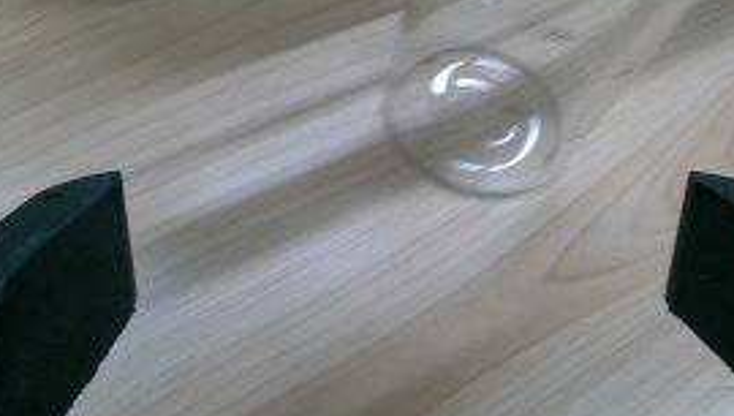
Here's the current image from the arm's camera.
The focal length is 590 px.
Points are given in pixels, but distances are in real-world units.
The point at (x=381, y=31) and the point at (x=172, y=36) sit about 2.7 inches from each other.
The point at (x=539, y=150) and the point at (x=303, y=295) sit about 3.3 inches from each other.
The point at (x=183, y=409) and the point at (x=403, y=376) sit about 2.0 inches from each other.
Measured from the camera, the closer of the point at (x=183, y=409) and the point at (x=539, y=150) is the point at (x=183, y=409).
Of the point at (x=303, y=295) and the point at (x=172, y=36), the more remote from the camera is the point at (x=172, y=36).
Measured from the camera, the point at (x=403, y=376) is 5.7 inches away.
